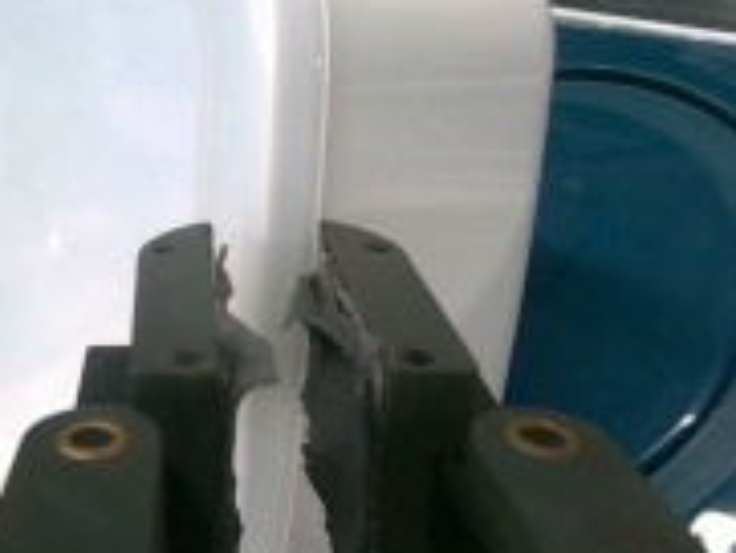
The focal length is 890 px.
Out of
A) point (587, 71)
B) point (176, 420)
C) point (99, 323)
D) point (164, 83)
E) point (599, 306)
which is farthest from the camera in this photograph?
point (587, 71)

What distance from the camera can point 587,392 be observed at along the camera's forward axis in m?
0.185

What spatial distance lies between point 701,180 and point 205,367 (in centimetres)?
15.1

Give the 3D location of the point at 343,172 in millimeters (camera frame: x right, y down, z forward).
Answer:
(-4, -13, 115)

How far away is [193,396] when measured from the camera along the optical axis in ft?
0.240

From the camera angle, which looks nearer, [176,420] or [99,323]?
[176,420]

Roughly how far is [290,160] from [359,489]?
1.46 inches

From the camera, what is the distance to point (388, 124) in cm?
12.1

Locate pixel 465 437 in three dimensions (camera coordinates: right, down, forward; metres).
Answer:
(0.008, 0.013, 0.077)

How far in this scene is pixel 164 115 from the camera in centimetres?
13.0

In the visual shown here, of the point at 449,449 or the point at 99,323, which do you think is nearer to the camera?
the point at 449,449

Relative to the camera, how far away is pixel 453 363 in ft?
0.253

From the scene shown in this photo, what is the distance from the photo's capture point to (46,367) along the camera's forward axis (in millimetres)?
174

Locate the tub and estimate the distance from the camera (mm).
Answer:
(225, 168), 105 mm

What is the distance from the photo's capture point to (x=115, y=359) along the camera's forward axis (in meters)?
0.086

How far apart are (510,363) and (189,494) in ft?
0.430

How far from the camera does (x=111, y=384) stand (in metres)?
0.083

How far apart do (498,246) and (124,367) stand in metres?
0.096
